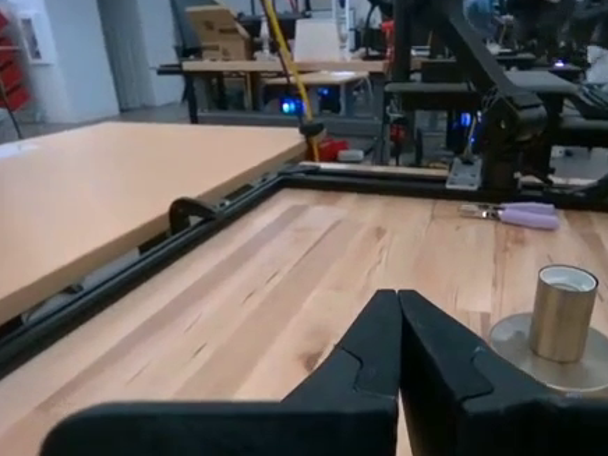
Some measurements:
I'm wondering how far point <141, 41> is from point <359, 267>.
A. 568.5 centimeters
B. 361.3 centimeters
A

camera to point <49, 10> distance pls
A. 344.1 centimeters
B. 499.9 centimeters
B

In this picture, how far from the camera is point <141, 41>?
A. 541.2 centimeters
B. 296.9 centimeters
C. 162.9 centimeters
A

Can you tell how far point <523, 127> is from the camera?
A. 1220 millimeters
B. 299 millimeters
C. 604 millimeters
C

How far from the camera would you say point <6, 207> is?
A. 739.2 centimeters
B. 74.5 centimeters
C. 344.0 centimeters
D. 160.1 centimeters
B

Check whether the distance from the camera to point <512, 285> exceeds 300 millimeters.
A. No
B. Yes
B

